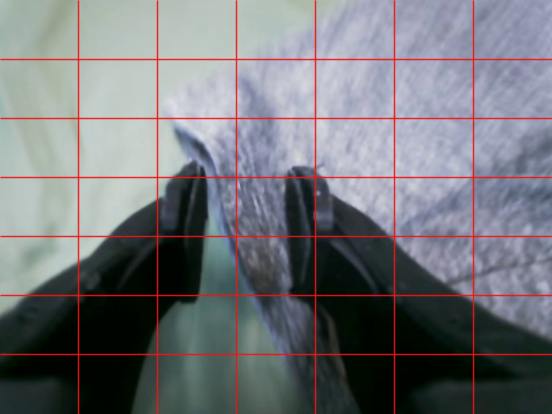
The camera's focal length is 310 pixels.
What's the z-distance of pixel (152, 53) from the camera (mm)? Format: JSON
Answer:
{"result_mm": 152}
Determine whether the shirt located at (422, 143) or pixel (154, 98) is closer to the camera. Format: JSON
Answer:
{"result": "shirt located at (422, 143)"}
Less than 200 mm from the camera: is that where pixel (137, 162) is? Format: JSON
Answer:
{"result": true}
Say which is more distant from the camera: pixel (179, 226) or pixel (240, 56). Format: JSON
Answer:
{"result": "pixel (240, 56)"}
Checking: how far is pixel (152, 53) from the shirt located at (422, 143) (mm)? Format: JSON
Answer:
{"result_mm": 132}
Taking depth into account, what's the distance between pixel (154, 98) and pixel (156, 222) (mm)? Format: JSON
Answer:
{"result_mm": 91}
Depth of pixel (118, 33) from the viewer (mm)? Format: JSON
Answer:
{"result_mm": 156}
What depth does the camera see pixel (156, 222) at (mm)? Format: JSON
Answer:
{"result_mm": 82}
